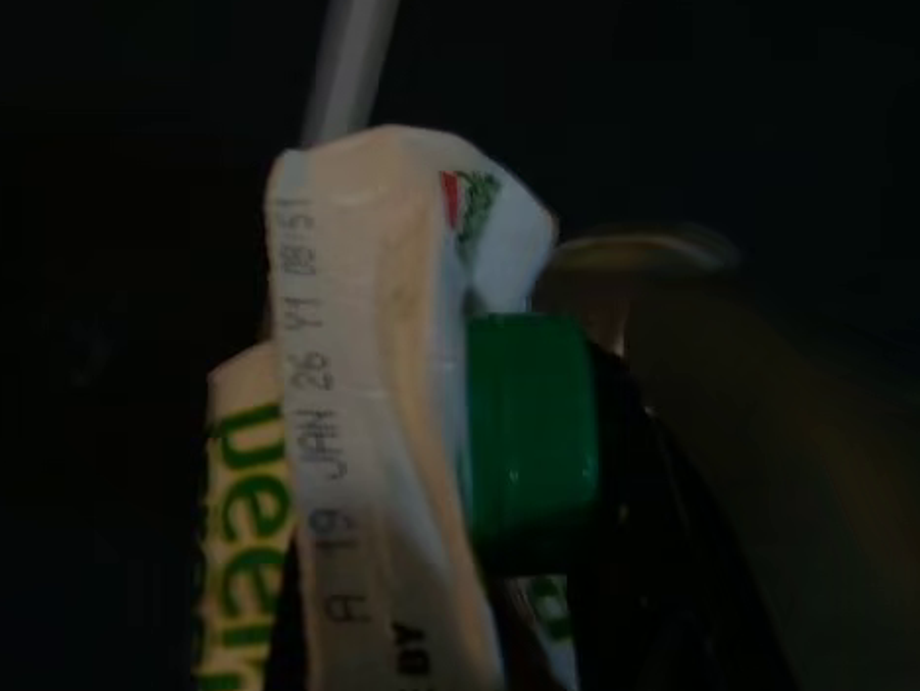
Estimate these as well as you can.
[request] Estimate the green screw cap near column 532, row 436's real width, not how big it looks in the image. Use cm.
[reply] 1.3 cm.
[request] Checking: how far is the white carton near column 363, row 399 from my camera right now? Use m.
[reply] 0.075 m.
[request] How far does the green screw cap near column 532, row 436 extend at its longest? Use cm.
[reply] 2.6 cm.
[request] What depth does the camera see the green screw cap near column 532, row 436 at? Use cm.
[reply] 7.7 cm.
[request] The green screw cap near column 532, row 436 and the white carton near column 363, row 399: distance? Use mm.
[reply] 17 mm.
